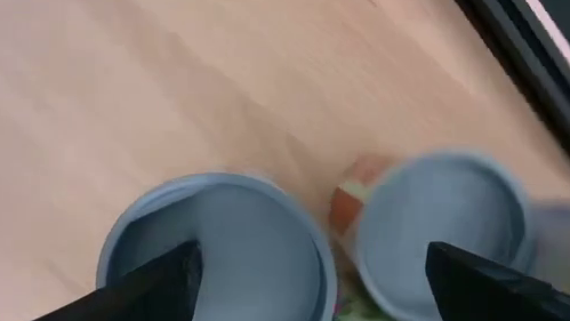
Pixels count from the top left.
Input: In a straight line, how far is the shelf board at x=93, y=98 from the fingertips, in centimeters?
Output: 13.6cm.
